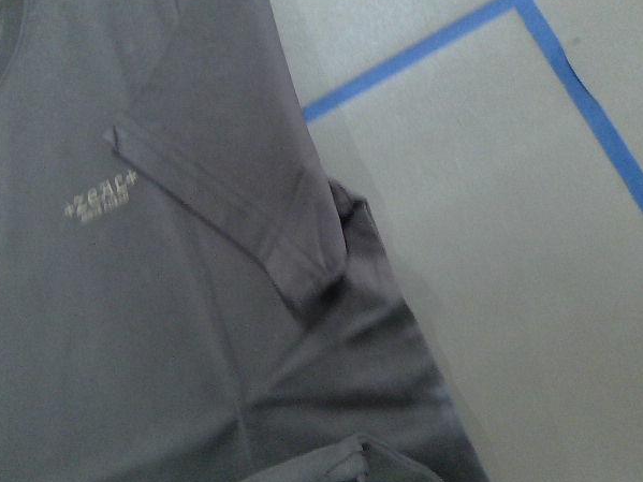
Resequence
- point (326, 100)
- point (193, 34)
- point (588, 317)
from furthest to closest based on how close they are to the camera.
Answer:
point (193, 34) > point (326, 100) > point (588, 317)

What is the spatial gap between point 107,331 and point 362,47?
223 millimetres

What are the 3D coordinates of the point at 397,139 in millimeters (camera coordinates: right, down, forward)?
(42, -56, 273)

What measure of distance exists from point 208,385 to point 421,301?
0.403 ft

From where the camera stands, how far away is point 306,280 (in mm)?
260

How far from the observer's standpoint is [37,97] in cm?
33.7

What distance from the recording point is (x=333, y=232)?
26.0 cm

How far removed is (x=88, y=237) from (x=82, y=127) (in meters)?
0.075

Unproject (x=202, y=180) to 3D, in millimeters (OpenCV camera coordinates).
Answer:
(-70, -35, 290)

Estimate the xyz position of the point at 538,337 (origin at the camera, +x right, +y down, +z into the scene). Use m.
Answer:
(0.105, 0.047, 0.240)

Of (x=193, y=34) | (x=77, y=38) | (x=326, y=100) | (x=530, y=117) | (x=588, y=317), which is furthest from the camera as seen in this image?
(x=77, y=38)

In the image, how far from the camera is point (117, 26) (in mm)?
331

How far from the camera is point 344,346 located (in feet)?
0.817

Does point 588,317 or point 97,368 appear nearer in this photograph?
point 588,317

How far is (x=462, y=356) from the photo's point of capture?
0.811 ft

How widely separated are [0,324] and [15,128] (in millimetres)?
132

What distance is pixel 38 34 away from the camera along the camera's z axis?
13.62 inches

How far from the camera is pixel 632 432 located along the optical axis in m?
0.225

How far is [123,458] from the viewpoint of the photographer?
0.898 ft

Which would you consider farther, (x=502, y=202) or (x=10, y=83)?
(x=10, y=83)

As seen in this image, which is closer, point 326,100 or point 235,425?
point 235,425

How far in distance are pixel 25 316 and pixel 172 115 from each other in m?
0.156
